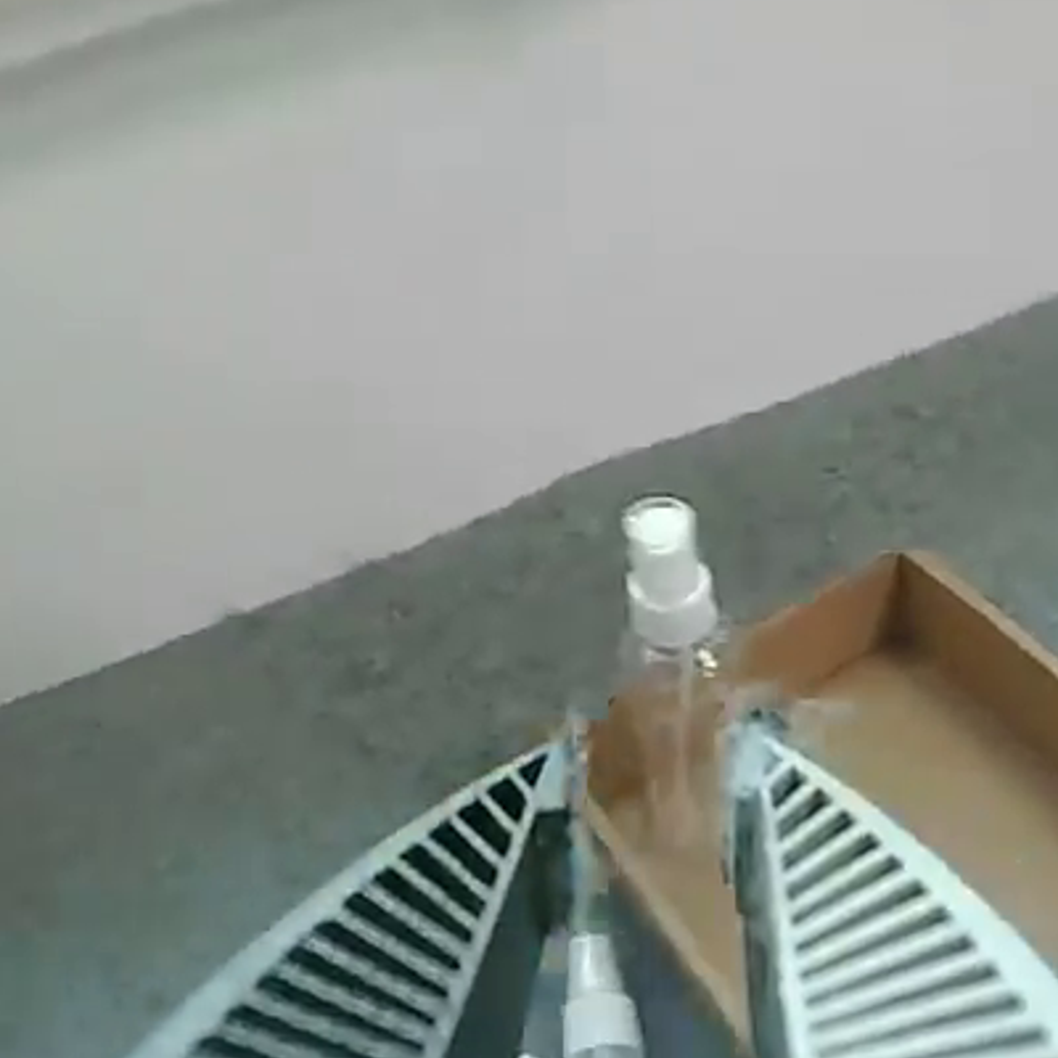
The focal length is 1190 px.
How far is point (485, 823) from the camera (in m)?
0.12
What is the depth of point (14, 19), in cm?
36.8
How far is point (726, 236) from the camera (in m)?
0.51
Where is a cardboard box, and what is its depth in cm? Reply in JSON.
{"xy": [953, 723], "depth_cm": 42.0}
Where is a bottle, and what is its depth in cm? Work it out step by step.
Position in the image: (675, 665)
Endpoints: (623, 678), (728, 680)
Apparent size = sqrt((728 - 623)^2 + (680 - 678)^2) = 105 px
Actual size: about 3.2 cm
Depth = focal length * actual size / apparent size = 1190 * 3.2 / 105 = 36.3 cm
